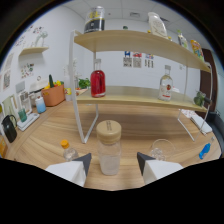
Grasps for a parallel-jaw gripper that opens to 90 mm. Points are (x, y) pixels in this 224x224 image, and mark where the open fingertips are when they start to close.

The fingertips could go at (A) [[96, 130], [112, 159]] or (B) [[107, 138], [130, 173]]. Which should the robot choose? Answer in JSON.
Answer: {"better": "A", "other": "finger_hits_object"}

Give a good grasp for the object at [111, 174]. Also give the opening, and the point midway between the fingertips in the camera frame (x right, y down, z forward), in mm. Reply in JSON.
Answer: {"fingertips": [[92, 142], [126, 141]], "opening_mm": 59, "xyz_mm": [-5, 50, 142]}

